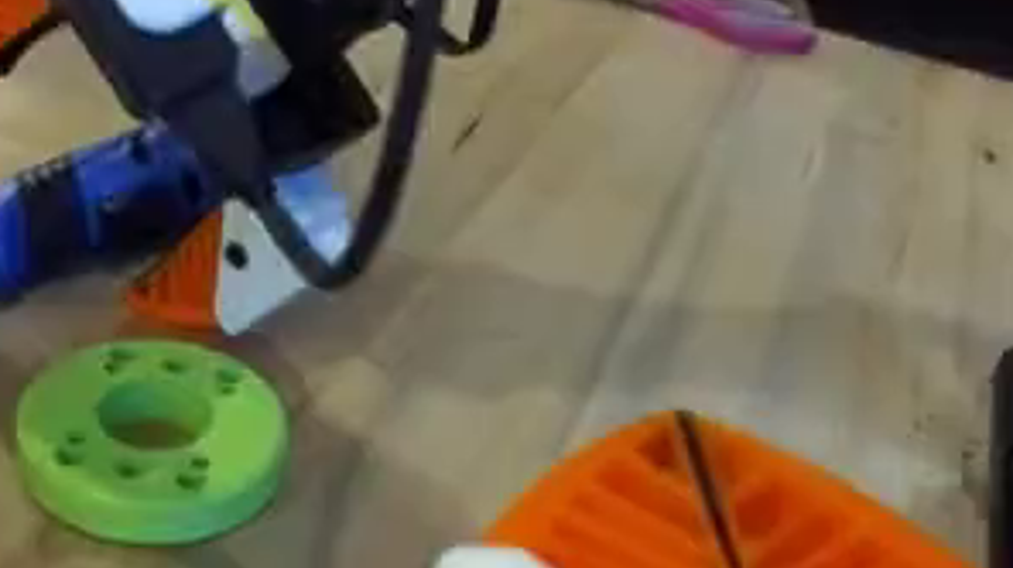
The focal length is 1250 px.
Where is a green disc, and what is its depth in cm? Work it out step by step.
Position in the image: (148, 419)
Edge pixels: (18, 443), (285, 443)
Apparent size = 285 - 18 = 267 px
Real size ≈ 8.5 cm
Distance = focal length × real size / apparent size = 1250 × 8.5 / 267 = 39.8 cm
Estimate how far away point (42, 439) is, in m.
0.396
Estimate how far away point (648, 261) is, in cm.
58.4
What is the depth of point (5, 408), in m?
0.434
